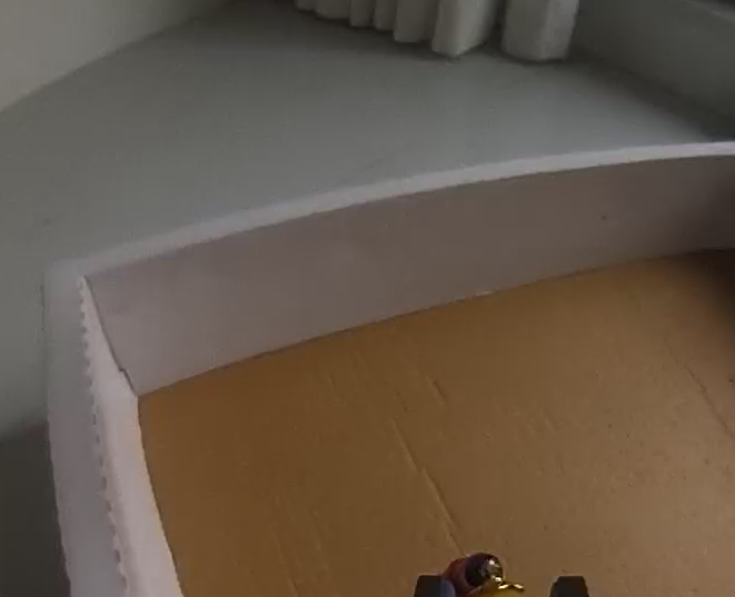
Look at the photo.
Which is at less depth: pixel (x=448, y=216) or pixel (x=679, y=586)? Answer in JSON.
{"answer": "pixel (x=679, y=586)"}

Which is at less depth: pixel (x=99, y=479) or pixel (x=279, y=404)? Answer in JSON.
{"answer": "pixel (x=99, y=479)"}

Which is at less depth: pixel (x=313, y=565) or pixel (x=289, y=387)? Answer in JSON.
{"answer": "pixel (x=313, y=565)"}

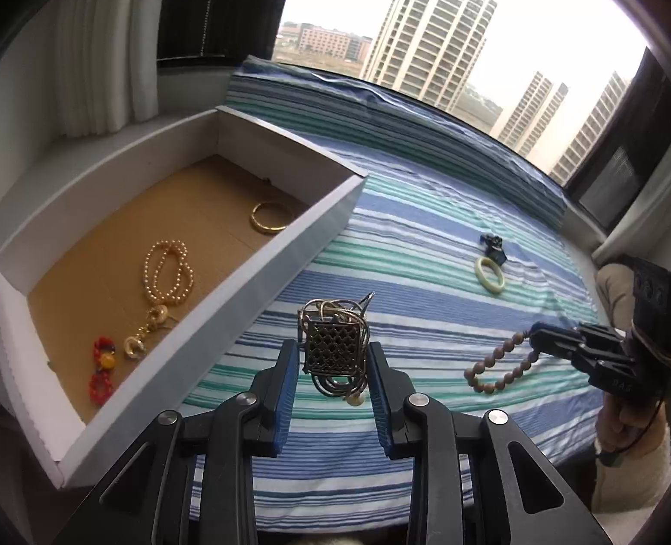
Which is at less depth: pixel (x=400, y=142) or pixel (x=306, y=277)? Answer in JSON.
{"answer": "pixel (x=306, y=277)"}

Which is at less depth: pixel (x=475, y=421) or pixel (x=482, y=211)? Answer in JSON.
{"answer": "pixel (x=475, y=421)"}

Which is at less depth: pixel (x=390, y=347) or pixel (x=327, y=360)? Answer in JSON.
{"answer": "pixel (x=327, y=360)"}

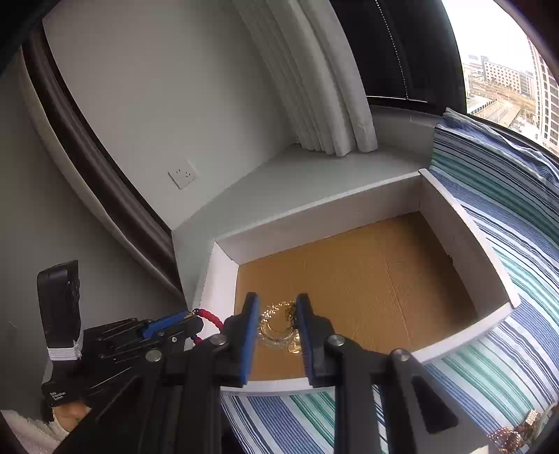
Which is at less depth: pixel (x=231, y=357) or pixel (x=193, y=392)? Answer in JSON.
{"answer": "pixel (x=193, y=392)"}

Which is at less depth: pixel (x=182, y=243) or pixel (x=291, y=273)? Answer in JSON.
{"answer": "pixel (x=291, y=273)"}

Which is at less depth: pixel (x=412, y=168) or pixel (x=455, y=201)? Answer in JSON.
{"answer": "pixel (x=455, y=201)"}

